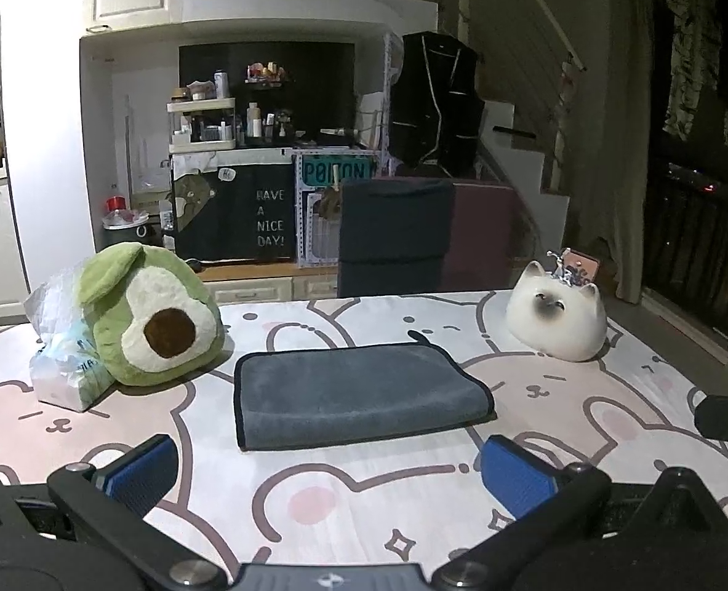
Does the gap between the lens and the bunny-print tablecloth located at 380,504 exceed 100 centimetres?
No.

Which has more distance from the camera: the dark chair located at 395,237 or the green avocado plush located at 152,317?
The dark chair is deeper.

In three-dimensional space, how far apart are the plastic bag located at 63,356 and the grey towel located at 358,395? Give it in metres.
It's about 0.368 metres.

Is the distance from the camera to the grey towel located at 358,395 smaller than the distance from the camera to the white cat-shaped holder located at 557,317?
Yes.

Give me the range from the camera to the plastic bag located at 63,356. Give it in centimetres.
Approximately 46.6 centimetres.

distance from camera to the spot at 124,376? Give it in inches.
20.0 inches.

